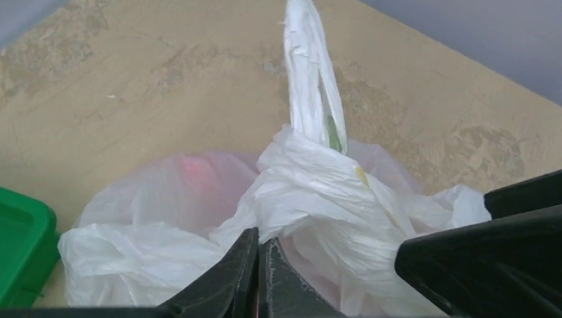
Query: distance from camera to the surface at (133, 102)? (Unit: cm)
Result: Approx. 39.1 cm.
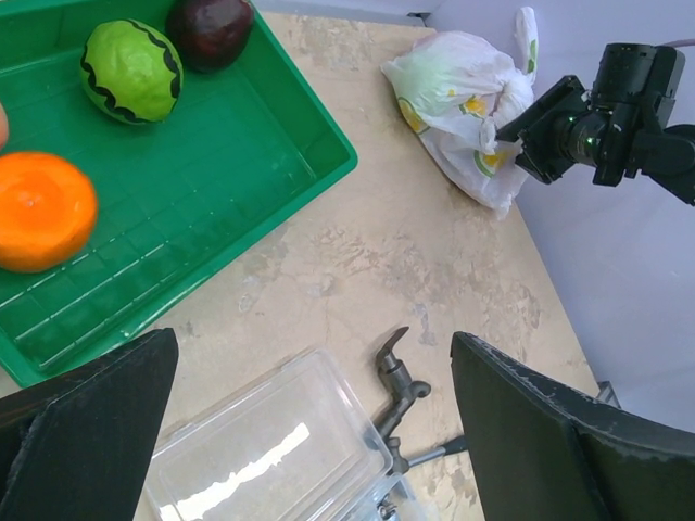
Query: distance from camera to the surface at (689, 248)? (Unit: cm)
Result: Approx. 69.2 cm.
